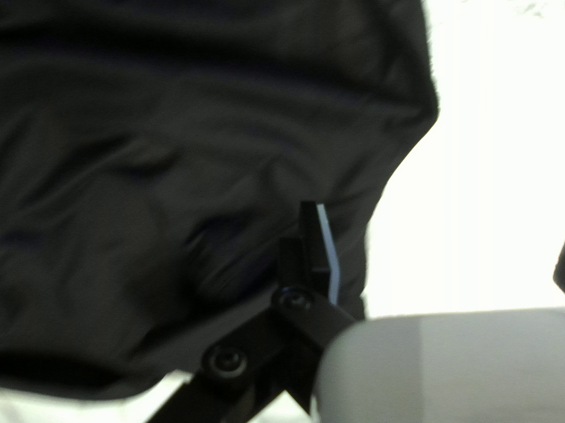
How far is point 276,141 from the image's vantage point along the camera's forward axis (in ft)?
0.90

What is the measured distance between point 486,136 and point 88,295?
300 millimetres

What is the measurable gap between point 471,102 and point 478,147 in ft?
0.10

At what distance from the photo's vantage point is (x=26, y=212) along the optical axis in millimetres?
280

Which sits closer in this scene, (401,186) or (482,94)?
(482,94)

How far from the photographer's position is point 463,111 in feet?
0.91

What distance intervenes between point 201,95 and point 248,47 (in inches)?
1.60

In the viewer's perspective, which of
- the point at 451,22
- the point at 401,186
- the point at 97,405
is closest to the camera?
the point at 451,22

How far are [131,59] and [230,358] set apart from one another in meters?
0.22

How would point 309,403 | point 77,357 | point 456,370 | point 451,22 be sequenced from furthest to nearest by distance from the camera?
point 77,357 → point 451,22 → point 309,403 → point 456,370

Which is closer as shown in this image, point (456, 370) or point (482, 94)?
point (456, 370)

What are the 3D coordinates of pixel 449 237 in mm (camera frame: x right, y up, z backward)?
(122, -19, -316)

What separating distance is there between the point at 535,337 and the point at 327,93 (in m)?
0.21

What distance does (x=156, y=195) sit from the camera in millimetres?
283

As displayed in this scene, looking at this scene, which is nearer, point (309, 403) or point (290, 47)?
point (309, 403)

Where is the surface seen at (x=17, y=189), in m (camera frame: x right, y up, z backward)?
(-0.177, 0.015, -0.276)

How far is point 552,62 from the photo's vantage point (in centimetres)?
26.6

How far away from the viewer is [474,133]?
0.28 metres

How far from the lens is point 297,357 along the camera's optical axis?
0.10 m

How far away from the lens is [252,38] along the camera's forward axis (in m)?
0.25

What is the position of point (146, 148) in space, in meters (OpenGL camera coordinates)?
(-0.088, 0.041, -0.273)

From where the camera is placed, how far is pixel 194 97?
262 mm

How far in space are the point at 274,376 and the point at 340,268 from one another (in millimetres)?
199
